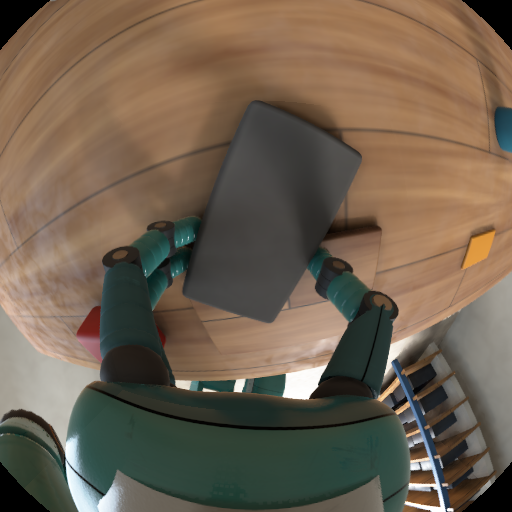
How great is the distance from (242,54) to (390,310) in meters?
0.159

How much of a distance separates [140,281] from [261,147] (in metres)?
0.081

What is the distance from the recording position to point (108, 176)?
0.346 feet

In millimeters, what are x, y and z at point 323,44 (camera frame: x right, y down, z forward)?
(43, -133, 68)

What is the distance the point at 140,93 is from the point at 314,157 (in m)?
0.116

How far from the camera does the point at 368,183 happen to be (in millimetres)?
117

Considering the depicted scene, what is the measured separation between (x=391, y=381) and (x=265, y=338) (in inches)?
154.60

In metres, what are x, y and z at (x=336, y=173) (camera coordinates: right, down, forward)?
(0.043, -0.044, 0.094)

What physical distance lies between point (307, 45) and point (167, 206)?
0.143 metres

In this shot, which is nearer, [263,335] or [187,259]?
[187,259]

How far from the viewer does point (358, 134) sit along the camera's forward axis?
0.100 m

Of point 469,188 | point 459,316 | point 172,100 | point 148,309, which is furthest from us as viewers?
point 459,316

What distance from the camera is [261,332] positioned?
17.5cm

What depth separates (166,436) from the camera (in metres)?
0.019

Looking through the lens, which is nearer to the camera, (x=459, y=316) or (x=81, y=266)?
(x=81, y=266)

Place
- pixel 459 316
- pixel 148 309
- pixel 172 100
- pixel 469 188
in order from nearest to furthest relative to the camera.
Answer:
pixel 148 309, pixel 172 100, pixel 469 188, pixel 459 316

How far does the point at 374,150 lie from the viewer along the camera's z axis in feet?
0.344

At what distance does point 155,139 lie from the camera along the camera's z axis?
9.8 cm

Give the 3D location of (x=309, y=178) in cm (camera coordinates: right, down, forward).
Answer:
(2.8, -4.0, 9.5)

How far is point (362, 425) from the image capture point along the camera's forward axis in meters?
0.025

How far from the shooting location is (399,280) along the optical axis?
164 mm

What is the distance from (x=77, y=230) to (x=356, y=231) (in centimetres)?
22.9

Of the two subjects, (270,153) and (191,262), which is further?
(191,262)
